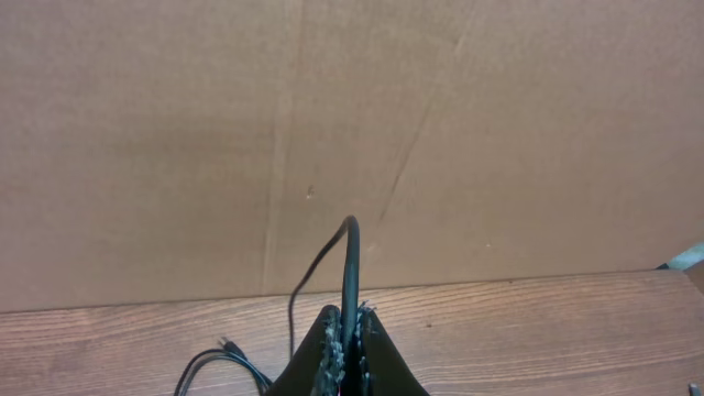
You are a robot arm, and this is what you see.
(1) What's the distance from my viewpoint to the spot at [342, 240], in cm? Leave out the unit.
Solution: 48
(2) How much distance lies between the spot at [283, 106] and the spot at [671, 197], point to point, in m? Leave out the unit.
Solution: 0.60
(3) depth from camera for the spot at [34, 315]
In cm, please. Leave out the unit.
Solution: 47
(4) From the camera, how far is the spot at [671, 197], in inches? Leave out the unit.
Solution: 21
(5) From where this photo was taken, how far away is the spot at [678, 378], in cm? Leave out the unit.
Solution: 59
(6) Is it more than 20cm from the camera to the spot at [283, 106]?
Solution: yep
